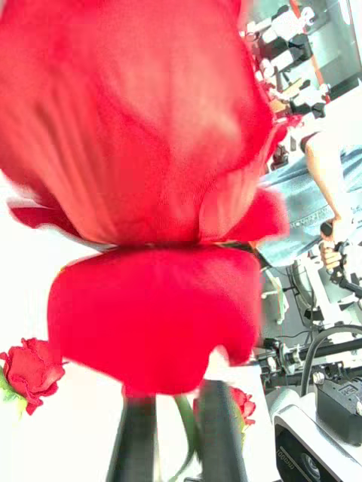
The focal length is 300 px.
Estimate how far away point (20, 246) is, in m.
0.47
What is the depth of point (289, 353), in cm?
104.3
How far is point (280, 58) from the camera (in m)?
2.19
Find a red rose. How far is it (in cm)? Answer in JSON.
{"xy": [33, 370], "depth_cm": 35.7}
